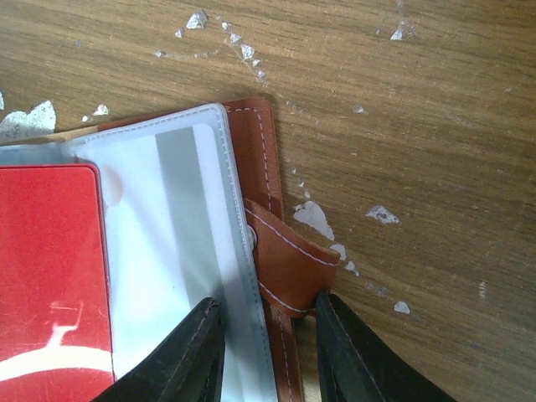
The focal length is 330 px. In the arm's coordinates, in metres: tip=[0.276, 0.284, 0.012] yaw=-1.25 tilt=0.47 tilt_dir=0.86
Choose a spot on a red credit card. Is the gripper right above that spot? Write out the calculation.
Red credit card: pixel (54, 320)
Going straight down, the gripper lands at: (270, 314)
Error right in the image ~ -0.069 m
Error up in the image ~ -0.005 m
Image right, in the arm's axes = (cos(yaw), sin(yaw)) = (cos(-1.25), sin(-1.25)) = (0.315, -0.949)
Image up, in the arm's axes = (-sin(yaw), cos(yaw)) = (0.949, 0.315)
Move = error right * image right + error up * image up = -0.069 * (0.315, -0.949) + (-0.005) * (0.949, 0.315) = (-0.026, 0.064) m
New position = tip + move = (0.276, 0.284) + (-0.026, 0.064) = (0.250, 0.348) m
Distance to move = sqrt((-0.026)**2 + 0.064**2) = 0.069 m
Lined up (within 0.02 m)? 0.069 >= 0.02, so no
